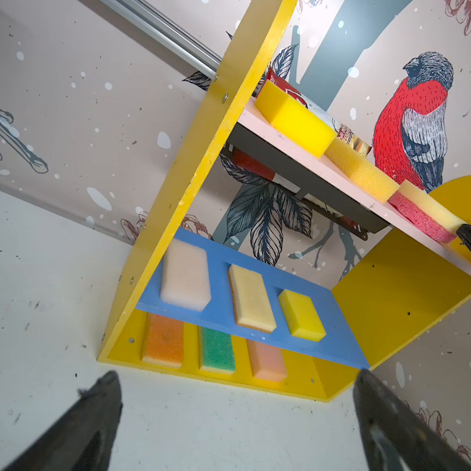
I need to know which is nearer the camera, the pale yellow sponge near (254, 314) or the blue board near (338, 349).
That's the pale yellow sponge.
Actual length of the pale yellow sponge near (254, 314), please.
Estimated 11.3 centimeters.
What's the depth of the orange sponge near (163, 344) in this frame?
45.9 centimeters, roughly.
